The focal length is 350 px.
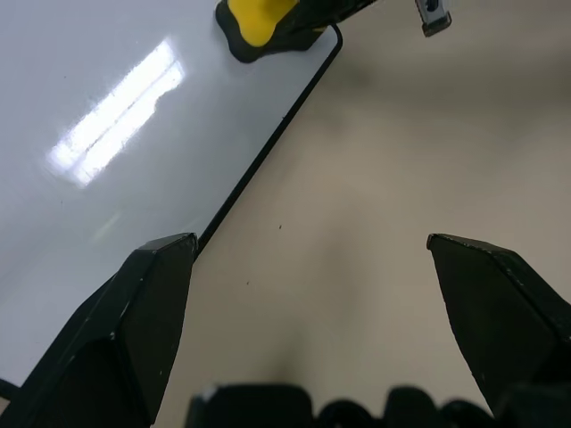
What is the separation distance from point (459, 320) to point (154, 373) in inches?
2.89

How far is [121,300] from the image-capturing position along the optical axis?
64mm

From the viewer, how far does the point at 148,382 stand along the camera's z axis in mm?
68

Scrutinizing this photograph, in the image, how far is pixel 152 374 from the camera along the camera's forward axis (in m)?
0.069

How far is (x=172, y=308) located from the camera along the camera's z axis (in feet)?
0.268

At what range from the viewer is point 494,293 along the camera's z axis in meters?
0.074

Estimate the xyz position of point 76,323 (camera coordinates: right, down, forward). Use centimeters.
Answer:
(-3.7, 1.9, 6.1)

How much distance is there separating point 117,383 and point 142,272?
20 mm

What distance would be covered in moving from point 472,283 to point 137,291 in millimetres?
74

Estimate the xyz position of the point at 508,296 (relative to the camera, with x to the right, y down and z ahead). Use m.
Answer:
(0.044, 0.016, 0.069)

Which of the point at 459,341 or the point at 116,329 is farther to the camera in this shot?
the point at 459,341

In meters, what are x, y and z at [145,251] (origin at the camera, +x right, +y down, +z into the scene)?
(-0.031, 0.008, 0.078)

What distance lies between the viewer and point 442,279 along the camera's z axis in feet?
0.330

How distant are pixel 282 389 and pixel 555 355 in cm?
4.8

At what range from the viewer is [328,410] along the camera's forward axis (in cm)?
6.1

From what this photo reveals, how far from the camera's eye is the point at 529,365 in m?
0.065

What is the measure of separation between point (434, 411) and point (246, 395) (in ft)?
0.104

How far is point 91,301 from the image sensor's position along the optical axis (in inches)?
2.60
